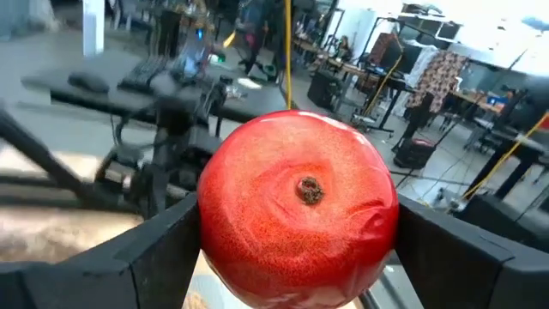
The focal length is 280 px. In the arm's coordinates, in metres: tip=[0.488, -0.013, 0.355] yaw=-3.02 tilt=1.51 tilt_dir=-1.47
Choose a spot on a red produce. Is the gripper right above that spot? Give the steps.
Red produce: at (298, 202)
Going straight down, the gripper lands at: (299, 203)
Error right in the image ≈ -0.007 m
Error up in the image ≈ -0.020 m
Image right, in the arm's axes = (cos(yaw), sin(yaw)) = (cos(-3.02), sin(-3.02)) = (-0.993, -0.121)
Image up, in the arm's axes = (-sin(yaw), cos(yaw)) = (0.121, -0.993)
Move = error right * image right + error up * image up = -0.007 * (-0.993, -0.121) + (-0.020) * (0.121, -0.993) = (0.005, 0.021) m
Target = tip + move = (0.488, -0.013) + (0.005, 0.021) = (0.493, 0.008) m
Length of the move = sqrt(0.005^2 + 0.021^2) = 0.022 m
Lined up (within 0.02 m)? 0.022 >= 0.02, so no
